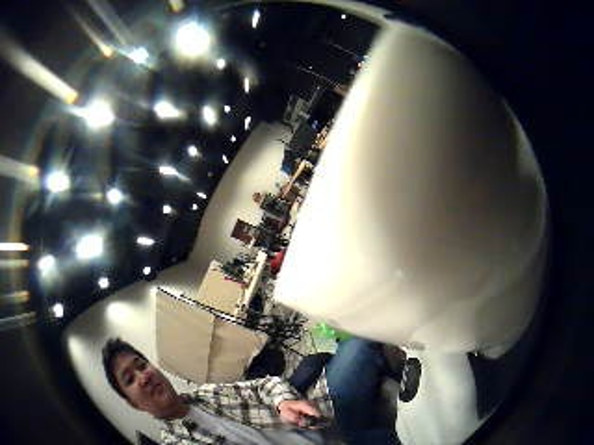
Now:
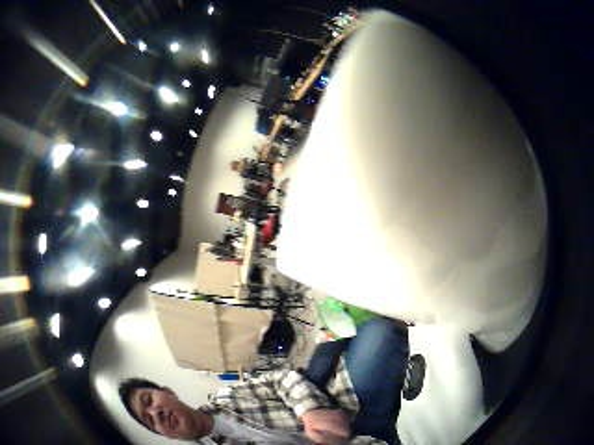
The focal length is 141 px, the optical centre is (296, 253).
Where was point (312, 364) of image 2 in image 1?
[296, 372]
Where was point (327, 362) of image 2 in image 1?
[310, 371]
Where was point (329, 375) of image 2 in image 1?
[310, 383]
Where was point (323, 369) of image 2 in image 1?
[305, 377]
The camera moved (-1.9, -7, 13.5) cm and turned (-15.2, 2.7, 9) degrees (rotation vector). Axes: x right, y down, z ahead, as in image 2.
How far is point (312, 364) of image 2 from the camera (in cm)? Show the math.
Same point in image 1: (296, 372)
Lens distortion: too large to triangulate
Estimated depth ≈ 40.6 cm
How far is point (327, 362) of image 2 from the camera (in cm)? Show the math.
Same point in image 1: (310, 371)
Lens distortion: too large to triangulate
Estimated depth ≈ 38.7 cm
